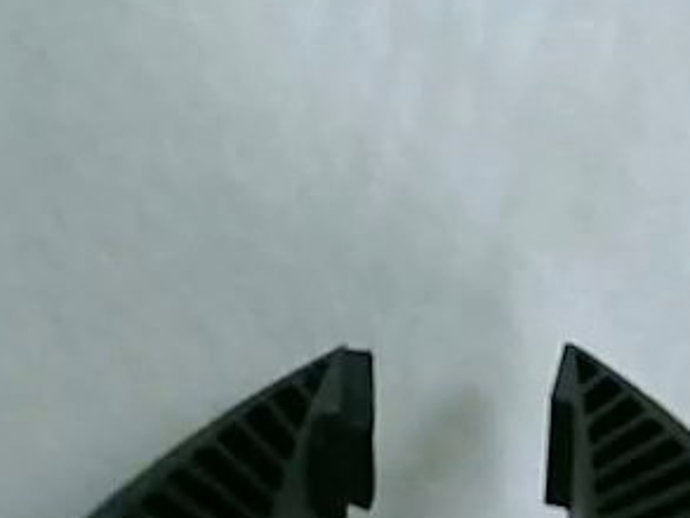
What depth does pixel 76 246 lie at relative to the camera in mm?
159

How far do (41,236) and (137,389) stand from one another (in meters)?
0.03

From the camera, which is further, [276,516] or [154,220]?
[154,220]

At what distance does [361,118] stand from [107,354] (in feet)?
0.16

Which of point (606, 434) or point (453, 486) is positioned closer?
point (606, 434)

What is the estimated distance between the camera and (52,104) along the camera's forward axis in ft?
0.53

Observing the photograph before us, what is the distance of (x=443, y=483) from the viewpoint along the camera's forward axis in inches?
5.66

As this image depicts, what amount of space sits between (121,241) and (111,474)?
33 mm

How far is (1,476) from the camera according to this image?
0.526 ft

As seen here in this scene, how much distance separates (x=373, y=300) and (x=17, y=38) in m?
0.07

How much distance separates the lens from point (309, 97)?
0.15 meters

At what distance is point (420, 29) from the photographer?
0.15m

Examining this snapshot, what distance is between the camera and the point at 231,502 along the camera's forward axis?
0.10 m

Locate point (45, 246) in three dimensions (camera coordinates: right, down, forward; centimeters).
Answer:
(-4.4, -0.2, 16.0)

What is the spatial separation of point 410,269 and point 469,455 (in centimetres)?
2.6

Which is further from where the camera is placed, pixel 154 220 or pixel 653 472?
pixel 154 220

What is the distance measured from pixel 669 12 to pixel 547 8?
0.054 ft

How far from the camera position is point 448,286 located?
145 millimetres

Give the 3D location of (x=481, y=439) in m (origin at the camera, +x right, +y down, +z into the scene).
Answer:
(0.018, 0.024, 0.143)

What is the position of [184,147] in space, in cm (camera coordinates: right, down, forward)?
(-2.3, -1.6, 15.6)

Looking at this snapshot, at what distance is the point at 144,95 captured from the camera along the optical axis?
0.517 ft
